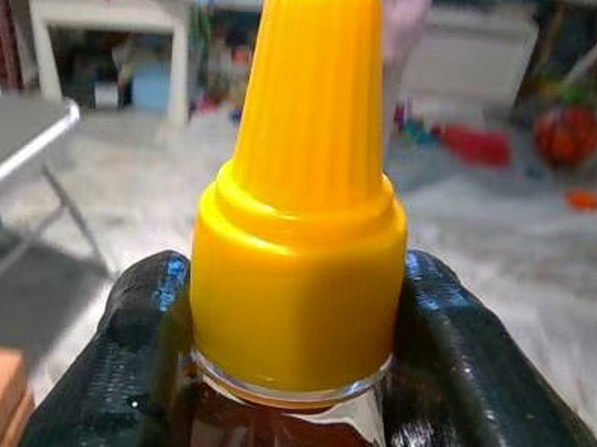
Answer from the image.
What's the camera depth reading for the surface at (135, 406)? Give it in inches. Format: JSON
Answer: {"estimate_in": 2}
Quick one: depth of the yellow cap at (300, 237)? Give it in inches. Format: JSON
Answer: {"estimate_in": 3}
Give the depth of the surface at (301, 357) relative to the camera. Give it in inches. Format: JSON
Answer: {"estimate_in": 3}
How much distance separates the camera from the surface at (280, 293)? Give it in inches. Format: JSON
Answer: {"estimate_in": 3}
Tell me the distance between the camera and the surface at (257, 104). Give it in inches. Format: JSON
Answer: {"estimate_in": 3}
